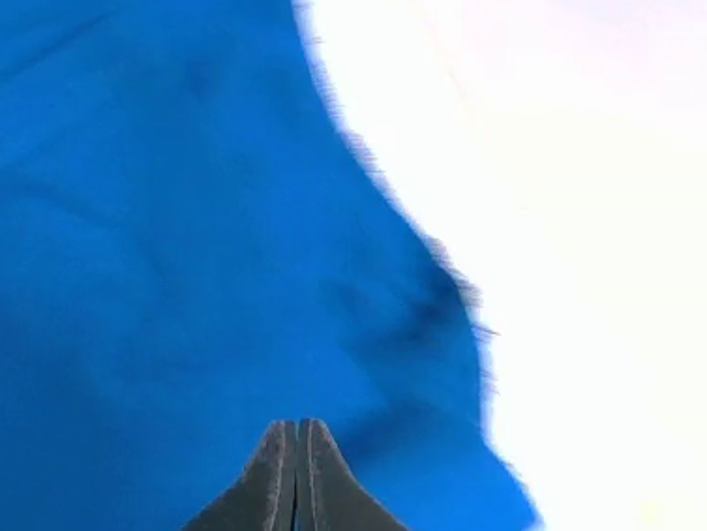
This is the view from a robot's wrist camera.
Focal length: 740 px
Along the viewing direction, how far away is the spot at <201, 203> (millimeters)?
Close to 228 mm.
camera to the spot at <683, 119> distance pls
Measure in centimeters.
Maybe 24.4 cm.
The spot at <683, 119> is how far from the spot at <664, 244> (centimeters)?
roughly 5.5 cm
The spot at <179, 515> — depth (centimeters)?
Close to 21.2 cm.
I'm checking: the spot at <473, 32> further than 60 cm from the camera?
No.
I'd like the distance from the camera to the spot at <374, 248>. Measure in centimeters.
Its depth is about 26.5 cm.
